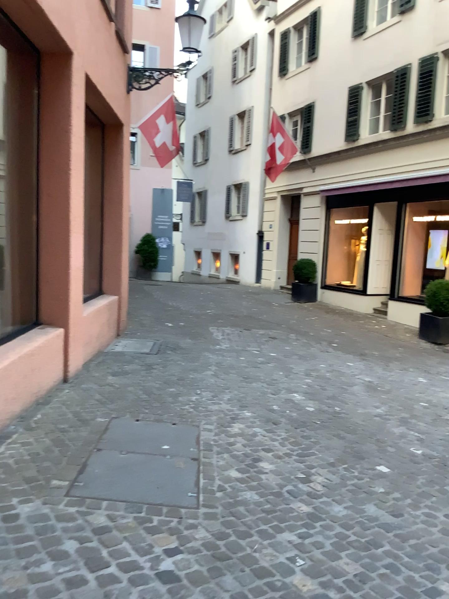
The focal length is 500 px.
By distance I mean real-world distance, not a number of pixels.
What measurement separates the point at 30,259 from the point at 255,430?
2689 mm

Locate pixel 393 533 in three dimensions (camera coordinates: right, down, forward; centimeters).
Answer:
(91, 129, 267)

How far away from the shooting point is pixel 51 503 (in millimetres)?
2533

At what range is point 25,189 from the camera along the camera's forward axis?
477cm

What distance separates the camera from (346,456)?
3.70 metres

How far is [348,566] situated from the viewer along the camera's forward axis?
2.31m

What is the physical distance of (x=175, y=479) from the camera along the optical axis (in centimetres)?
298

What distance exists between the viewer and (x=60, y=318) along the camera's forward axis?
15.8 ft

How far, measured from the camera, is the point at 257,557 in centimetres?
229

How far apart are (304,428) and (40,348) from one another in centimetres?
233

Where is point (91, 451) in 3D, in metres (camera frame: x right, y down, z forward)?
(-0.86, 1.03, 3.24)

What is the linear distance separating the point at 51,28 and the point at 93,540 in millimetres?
3891

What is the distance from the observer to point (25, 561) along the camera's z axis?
6.70ft

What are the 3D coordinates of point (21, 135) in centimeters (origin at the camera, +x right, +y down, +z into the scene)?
(-189, -147, 466)

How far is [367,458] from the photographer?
3.70 meters

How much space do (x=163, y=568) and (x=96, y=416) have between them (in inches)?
77.9

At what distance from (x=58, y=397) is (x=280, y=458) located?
2003 mm
